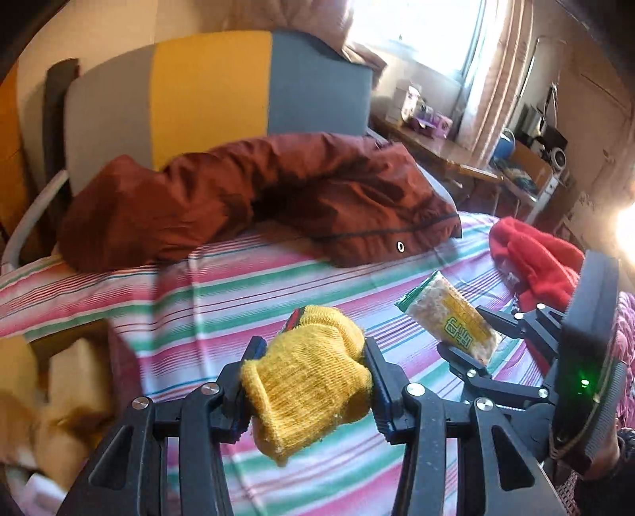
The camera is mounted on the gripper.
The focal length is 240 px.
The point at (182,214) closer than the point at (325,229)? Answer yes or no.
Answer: Yes.
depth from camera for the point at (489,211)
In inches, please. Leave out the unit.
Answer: 54.5
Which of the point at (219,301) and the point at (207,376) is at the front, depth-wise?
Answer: point at (207,376)
